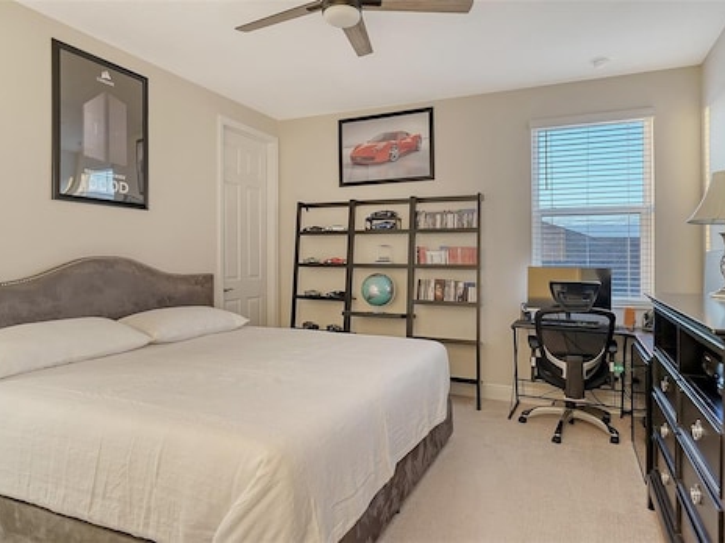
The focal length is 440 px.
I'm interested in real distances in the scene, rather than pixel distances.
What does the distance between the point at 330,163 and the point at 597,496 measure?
3.63m

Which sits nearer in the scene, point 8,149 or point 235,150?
point 8,149

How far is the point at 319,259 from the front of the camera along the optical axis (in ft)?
15.3

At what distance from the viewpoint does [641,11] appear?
101 inches

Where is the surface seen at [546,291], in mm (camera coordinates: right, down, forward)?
(1533, 162, 3606)

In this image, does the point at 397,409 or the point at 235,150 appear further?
the point at 235,150

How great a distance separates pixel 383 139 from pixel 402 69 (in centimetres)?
92

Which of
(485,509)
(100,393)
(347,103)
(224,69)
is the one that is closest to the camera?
(100,393)

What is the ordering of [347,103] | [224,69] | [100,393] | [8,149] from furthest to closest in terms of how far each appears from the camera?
[347,103], [224,69], [8,149], [100,393]

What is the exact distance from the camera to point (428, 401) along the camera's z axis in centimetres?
244

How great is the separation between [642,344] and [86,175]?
3.64 metres

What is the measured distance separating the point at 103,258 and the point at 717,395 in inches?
132

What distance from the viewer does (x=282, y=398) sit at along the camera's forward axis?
174 cm

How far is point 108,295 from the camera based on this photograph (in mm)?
3043

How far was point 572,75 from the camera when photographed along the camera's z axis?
138 inches

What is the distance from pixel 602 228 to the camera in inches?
143

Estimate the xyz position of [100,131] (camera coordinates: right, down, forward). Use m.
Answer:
(-1.76, -0.94, 3.05)

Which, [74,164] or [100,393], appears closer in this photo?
[100,393]

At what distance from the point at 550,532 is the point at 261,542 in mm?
1413

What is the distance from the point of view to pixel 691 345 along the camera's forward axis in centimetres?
158

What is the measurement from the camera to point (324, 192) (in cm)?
464

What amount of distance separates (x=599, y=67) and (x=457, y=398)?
2.99m

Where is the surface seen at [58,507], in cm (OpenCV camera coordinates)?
(-110, 86, 165)
